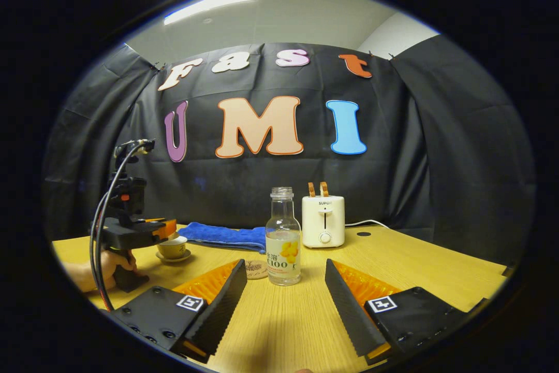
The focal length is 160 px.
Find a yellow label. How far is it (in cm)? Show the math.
Position in the image: (285, 241)
Edge pixels: (266, 256), (300, 255)
Size in pixels = √((300 - 266)² + (256 - 255)²) = 34 px
Real size ≈ 6.0 cm
Depth = focal length × real size / size in pixels = 160 × 6.0 / 34 = 28.2 cm
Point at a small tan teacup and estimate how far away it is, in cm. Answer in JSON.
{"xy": [173, 247], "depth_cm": 29.4}
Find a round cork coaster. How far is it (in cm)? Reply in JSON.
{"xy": [255, 269], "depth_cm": 33.5}
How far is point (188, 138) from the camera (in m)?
0.65
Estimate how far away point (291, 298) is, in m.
0.23
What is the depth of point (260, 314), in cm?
17.9
